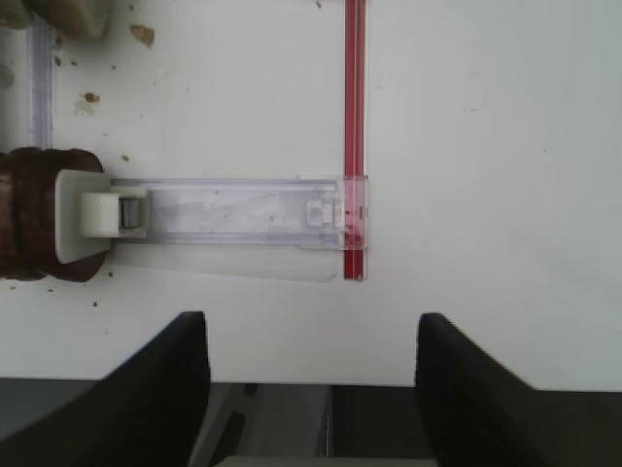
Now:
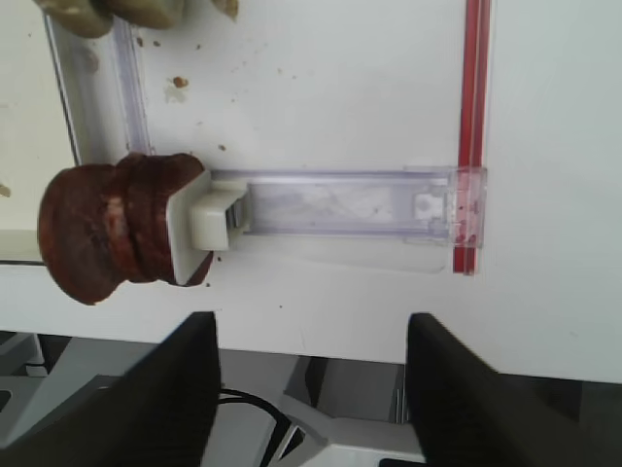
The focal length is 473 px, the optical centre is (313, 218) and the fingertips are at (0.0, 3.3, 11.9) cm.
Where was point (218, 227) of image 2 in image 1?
[109, 211]
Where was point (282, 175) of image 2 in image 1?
[182, 182]
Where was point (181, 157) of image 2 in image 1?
[79, 151]
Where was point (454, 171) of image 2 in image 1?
[340, 178]
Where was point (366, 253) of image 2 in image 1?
[262, 262]
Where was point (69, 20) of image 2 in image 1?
out of view
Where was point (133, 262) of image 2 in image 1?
[12, 242]
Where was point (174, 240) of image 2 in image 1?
[60, 219]
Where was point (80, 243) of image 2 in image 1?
out of view
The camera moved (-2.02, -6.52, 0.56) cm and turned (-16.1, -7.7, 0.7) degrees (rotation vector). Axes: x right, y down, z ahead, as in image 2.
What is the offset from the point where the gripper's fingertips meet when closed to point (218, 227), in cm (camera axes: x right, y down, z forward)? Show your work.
In image 1: (109, 211)
Lens distortion: small
Without the rotation = (109, 211) rotated by (16.1, 7.7, -0.7) degrees = (173, 80)
Parallax in y = 80 − 227 = -147 px
Pixels from centre = 80 − 218 = -138 px
Depth = (focal length × move down − pixels from centre × move ahead) ÷ parallax = (473 × (-6.52) − (-138) × 0.56) ÷ (-147) = (-3083.96 − (-77.28)) ÷ (-147) = -3006.68 ÷ (-147) = 20.5 cm
Right of the camera = (x − centre x) × depth ÷ focal length = (218 − 313) × 20.5 ÷ 473 = -4.1 cm
Down from the camera = (y − centre y) × depth ÷ focal length = (227 − 218) × 20.5 ÷ 473 = 0.4 cm
From the fingertips = (right, down, depth) − fingertips = (-4.1, 0.4, 20.5) − (0.0, 3.3, 11.9) = (-4.1, -2.9, 8.6) cm
Between the fingers? no
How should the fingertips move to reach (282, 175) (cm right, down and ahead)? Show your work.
In image 1: (182, 182)
Lens distortion: small
Without the rotation = (182, 182) rotated by (16.1, 7.7, -0.7) degrees = (242, 46)
Parallax in y = 46 − 175 = -129 px
Pixels from centre = 46 − 218 = -172 px
Depth = (focal length × move down − pixels from centre × move ahead) ÷ parallax = (473 × (-6.52) − (-172) × 0.56) ÷ (-129) = (-3083.96 − (-96.32)) ÷ (-129) = -2987.64 ÷ (-129) = 23.2 cm
Right of the camera = (x − centre x) × depth ÷ focal length = (282 − 313) × 23.2 ÷ 473 = -1.5 cm
Down from the camera = (y − centre y) × depth ÷ focal length = (175 − 218) × 23.2 ÷ 473 = -2.1 cm
From the fingertips = (right, down, depth) − fingertips = (-1.5, -2.1, 23.2) − (0.0, 3.3, 11.9) = (-1.5, -5.4, 11.3) cm
Between the fingers? no
